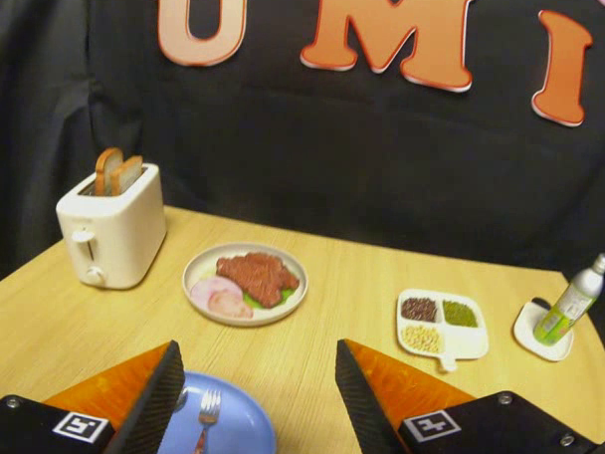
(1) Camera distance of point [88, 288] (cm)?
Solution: 45.2cm
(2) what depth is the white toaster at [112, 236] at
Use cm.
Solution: 40.6cm
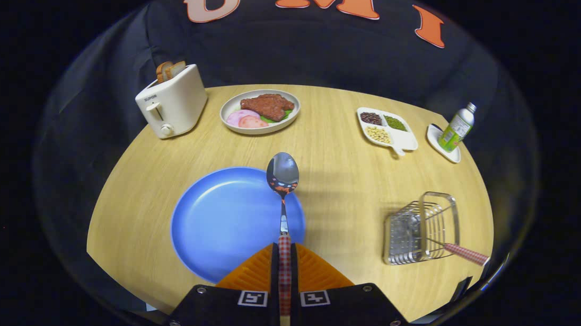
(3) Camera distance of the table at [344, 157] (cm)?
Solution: 33.2cm
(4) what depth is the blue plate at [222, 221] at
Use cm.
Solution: 23.5cm
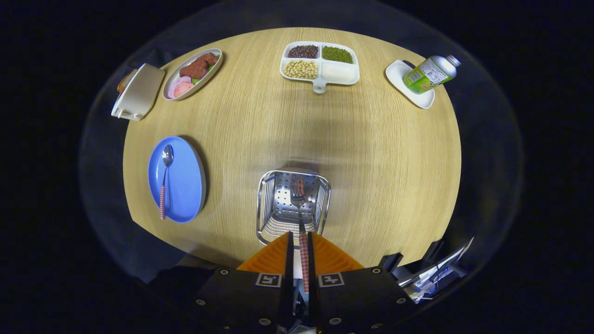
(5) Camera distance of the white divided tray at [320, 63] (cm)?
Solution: 21.9cm
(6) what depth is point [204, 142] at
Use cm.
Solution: 25.2cm
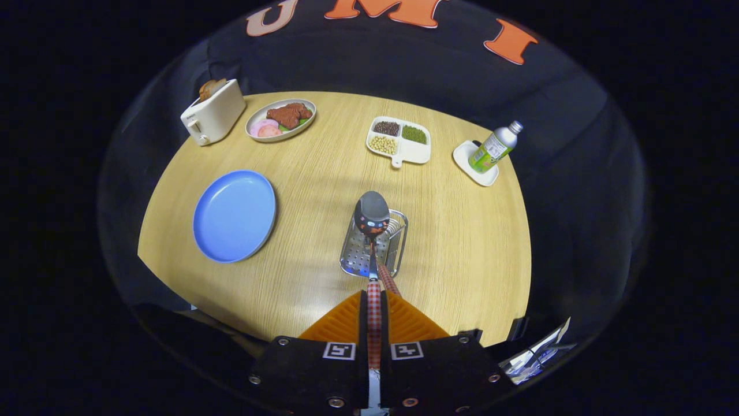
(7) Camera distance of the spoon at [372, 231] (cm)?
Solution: 19.3cm
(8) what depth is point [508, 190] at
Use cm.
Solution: 41.8cm
